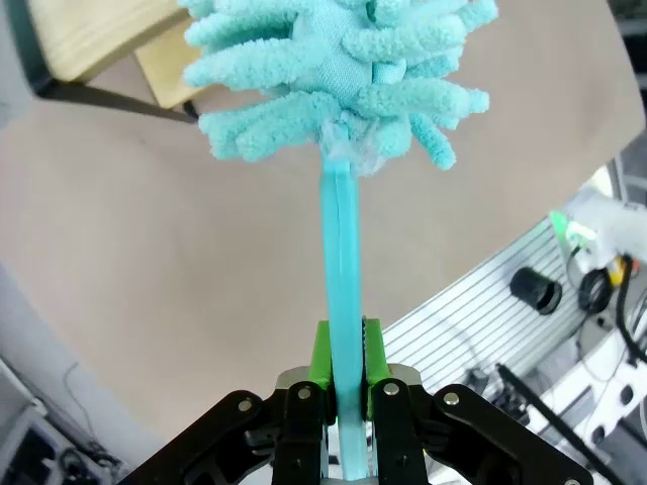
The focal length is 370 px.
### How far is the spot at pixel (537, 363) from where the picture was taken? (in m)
0.870 m

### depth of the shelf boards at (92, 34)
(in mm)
107 mm

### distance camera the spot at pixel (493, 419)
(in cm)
8.8 cm

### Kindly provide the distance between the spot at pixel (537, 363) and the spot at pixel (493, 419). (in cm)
98.9 cm

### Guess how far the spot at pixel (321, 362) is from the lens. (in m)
0.120 m

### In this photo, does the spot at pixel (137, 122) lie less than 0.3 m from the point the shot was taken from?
nope

